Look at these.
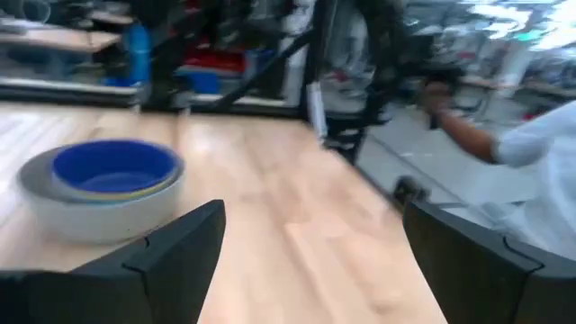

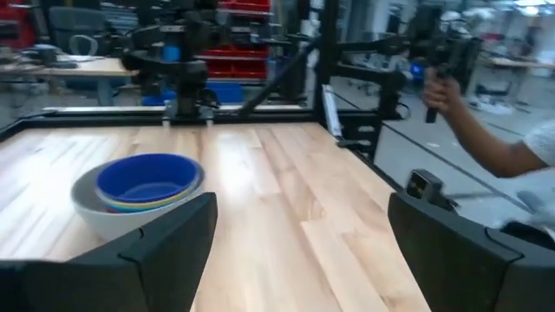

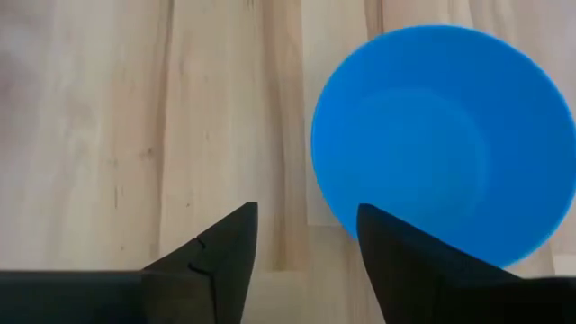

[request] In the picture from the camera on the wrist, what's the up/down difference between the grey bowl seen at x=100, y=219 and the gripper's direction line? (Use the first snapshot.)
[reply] In the tool frame, the up-or-down offset from the tool line to the grey bowl seen at x=100, y=219 is 8.6 cm down.
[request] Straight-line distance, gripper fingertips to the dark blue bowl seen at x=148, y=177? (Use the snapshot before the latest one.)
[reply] The separation between the fingertips and the dark blue bowl seen at x=148, y=177 measures 36.5 cm.
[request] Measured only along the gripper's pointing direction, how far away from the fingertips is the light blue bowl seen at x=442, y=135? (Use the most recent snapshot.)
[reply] For the fingertips to be even with the light blue bowl seen at x=442, y=135, the arm must advance 8.0 cm.
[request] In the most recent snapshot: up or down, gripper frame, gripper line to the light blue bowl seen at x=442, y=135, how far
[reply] For the arm to point straight at the light blue bowl seen at x=442, y=135, its up/down shift in the gripper's own frame is 0.8 cm up.
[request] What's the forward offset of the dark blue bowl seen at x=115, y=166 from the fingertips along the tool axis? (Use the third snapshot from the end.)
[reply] Only counting the approach direction, the dark blue bowl seen at x=115, y=166 is forward of the fingertip plane by 25.1 cm.
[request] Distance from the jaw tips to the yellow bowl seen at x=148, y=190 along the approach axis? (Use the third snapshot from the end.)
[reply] The remaining forward travel before the fingers are even with the yellow bowl seen at x=148, y=190 is 17.7 cm.
